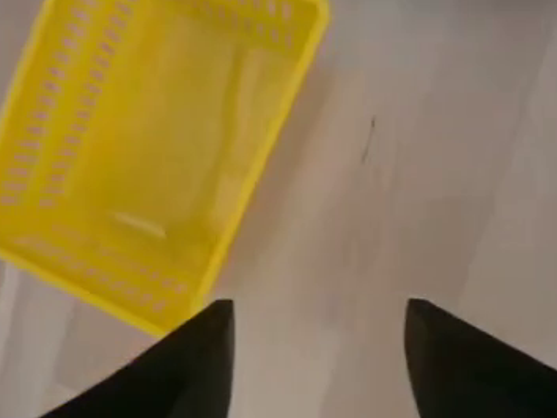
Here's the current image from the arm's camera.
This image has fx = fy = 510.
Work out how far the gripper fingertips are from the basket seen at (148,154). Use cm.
Something like 18.6 centimetres.

